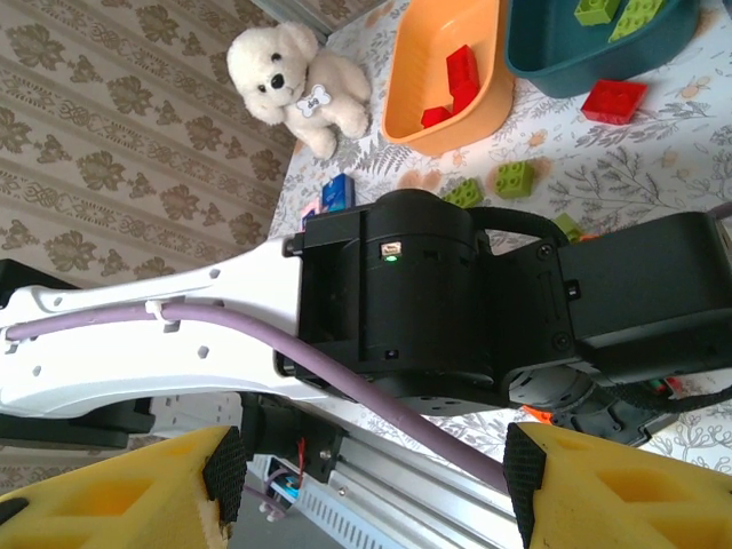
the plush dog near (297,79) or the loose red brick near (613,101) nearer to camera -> The loose red brick
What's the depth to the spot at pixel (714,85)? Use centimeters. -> ~36cm
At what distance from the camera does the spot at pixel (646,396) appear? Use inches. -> ~9in
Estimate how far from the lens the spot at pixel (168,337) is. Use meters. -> ~0.18m
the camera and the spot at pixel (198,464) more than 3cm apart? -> Yes
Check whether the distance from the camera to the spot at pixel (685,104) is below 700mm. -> Yes
